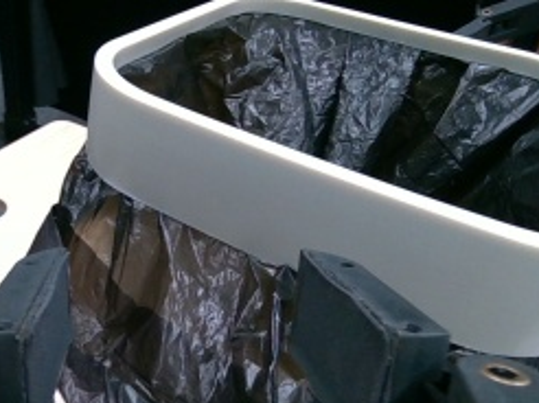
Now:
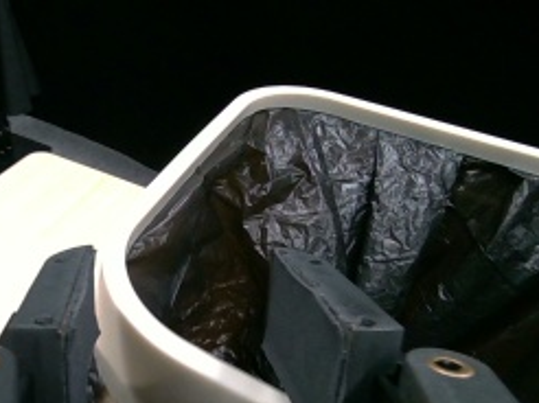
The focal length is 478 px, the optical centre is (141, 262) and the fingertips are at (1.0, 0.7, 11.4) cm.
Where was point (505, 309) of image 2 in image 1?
[450, 183]
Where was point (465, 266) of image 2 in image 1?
[418, 146]
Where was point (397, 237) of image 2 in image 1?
[360, 120]
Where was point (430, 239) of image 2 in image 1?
[388, 123]
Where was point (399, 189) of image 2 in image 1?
[363, 80]
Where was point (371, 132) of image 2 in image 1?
[342, 34]
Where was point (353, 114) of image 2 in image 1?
[327, 18]
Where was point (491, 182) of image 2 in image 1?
[446, 76]
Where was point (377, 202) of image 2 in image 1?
[344, 91]
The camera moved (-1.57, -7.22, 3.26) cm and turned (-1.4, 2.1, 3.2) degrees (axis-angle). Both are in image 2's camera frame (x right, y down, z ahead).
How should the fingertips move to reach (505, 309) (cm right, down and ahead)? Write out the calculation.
Same point in image 1: (450, 183)
Lens distortion: small
Corrected for the turn = (450, 183) rotated by (1.4, -2.1, -3.2) degrees = (422, 156)
Disparity in y = 156 - 309 = -153 px
Pixels from centre = 156 - 262 = -106 px
Depth = (focal length × move down - pixels from centre × move ahead) / disparity = (478 × (-7.22) - (-106) × 3.26) / (-153) = (-3451.16 - (-345.56)) / (-153) = -3105.6 / (-153) = 20.3 cm
Right of the camera = (x - centre x) × depth / focal length = (505 - 141) × 20.3 / 478 = 15.5 cm
Down from the camera = (y - centre y) × depth / focal length = (309 - 262) × 20.3 / 478 = 2.0 cm
Offset = (right, down, depth) - fingertips = (15.5, 2.0, 20.3) - (1.0, 0.7, 11.4) = (14.5, 1.3, 8.9) cm
Between the fingers? no
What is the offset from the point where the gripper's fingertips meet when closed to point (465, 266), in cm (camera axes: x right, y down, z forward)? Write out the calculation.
Same point in image 1: (418, 146)
Lens distortion: small
Corrected for the turn = (418, 146) rotated by (1.4, -2.1, -3.2) degrees = (390, 121)
Disparity in y = 121 - 266 = -145 px
Pixels from centre = 121 - 262 = -141 px
Depth = (focal length × move down - pixels from centre × move ahead) / disparity = (478 × (-7.22) - (-141) × 3.26) / (-145) = (-3451.16 - (-459.66)) / (-145) = -2991.5 / (-145) = 20.6 cm
Right of the camera ≈ 14.1 cm
Down from the camera ≈ 0.1 cm
Offset = (right, down, depth) - fingertips = (14.1, 0.1, 20.6) - (1.0, 0.7, 11.4) = (13.1, -0.6, 9.2) cm
Between the fingers? no
